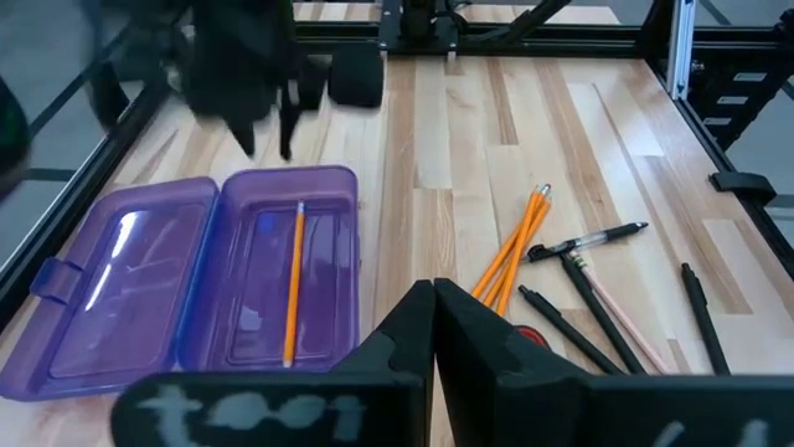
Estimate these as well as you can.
What's the distance between the gripper's fingertips and the orange pencil at x=302, y=215?
A. 34 cm
B. 231 cm
C. 121 cm
D. 64 cm
A

What's the distance between the gripper's fingertips and the slim black pen at x=579, y=281?
A. 150 cm
B. 31 cm
C. 52 cm
D. 88 cm
B

